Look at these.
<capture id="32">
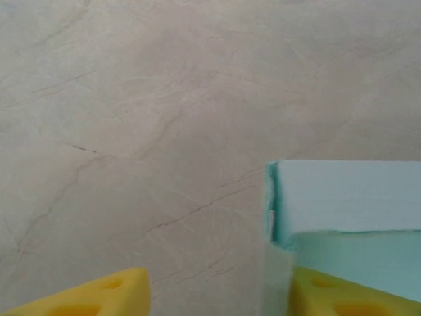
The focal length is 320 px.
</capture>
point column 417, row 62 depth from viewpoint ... 20.5 centimeters.
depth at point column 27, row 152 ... 20.9 centimeters.
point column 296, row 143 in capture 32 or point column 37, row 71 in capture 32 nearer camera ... Point column 296, row 143 in capture 32.
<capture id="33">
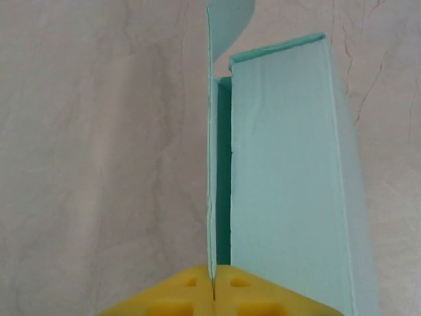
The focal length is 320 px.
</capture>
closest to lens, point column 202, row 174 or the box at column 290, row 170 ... The box at column 290, row 170.
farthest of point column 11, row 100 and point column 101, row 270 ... Point column 11, row 100.
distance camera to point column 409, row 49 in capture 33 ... 23.0 centimeters.
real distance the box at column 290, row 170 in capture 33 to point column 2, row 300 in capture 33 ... 23.2 centimeters.
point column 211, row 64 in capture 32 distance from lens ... 22.2 centimeters.
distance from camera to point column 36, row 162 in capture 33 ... 25.6 centimeters.
